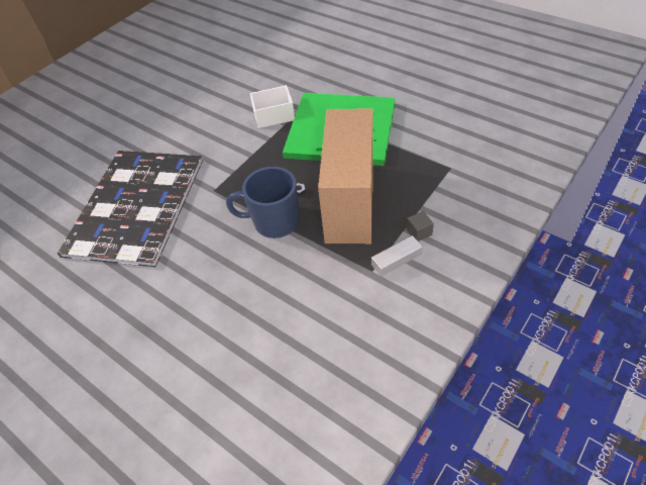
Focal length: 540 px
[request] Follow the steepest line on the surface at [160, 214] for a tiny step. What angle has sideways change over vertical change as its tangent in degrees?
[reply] roughly 90°
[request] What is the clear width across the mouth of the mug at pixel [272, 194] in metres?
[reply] roughly 0.072 metres
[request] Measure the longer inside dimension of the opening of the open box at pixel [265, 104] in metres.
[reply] roughly 0.068 metres
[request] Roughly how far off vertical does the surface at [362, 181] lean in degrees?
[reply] roughly 90°
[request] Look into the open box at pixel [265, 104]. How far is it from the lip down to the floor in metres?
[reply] roughly 0.039 metres
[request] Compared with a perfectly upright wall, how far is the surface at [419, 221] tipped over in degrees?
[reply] roughly 89°
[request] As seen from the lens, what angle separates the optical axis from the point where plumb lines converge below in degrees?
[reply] roughly 39°
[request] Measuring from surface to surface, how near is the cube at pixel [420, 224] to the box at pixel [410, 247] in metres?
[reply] roughly 0.007 metres
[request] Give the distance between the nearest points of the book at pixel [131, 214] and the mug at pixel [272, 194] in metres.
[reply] roughly 0.101 metres
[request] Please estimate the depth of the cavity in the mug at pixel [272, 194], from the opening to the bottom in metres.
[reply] roughly 0.072 metres
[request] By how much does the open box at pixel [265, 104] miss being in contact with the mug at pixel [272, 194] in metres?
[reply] roughly 0.199 metres
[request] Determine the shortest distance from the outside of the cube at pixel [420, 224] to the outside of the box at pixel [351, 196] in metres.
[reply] roughly 0.053 metres
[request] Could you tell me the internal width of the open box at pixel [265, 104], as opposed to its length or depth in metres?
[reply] roughly 0.052 metres
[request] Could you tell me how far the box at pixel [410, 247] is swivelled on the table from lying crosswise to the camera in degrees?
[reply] roughly 30°
